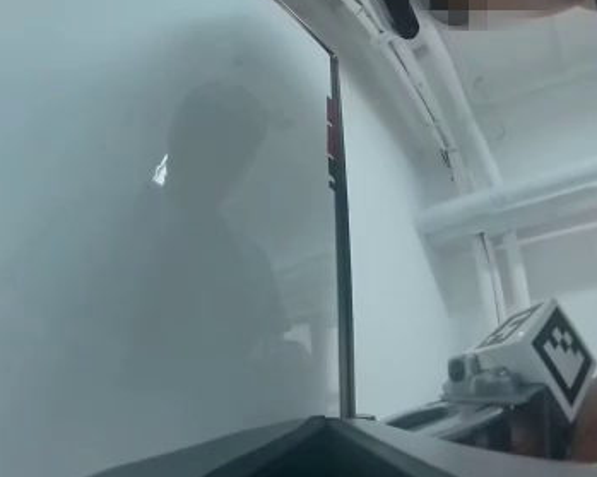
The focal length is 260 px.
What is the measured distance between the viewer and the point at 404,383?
0.863 m

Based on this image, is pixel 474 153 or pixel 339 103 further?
pixel 474 153

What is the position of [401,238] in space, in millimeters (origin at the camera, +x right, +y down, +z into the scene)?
(506, -11, 1226)

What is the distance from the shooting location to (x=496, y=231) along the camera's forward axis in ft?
4.372

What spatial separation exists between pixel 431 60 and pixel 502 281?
1.421 metres

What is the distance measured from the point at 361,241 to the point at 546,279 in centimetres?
134.2

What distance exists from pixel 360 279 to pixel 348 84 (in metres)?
1.140

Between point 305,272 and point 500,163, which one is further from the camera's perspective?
point 500,163

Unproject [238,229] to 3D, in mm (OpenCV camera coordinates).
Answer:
(-42, -6, 182)

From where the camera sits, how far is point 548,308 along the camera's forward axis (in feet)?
0.410

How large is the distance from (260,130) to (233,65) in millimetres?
76

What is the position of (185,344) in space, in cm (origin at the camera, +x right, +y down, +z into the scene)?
(-6.3, 5.6, 12.9)

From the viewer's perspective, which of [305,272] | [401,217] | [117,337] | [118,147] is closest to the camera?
[117,337]

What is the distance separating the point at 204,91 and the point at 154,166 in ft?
0.292

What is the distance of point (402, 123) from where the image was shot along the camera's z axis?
2.011 m

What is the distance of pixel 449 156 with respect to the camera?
1.729 metres

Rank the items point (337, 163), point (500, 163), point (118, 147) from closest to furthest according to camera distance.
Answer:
point (118, 147)
point (337, 163)
point (500, 163)

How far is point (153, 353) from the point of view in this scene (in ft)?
0.380

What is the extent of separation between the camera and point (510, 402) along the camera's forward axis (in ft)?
0.326

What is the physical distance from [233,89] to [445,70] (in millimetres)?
1666

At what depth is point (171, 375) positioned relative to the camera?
118 millimetres

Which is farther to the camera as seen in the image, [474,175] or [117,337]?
[474,175]

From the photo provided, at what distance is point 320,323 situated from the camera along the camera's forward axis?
207 mm
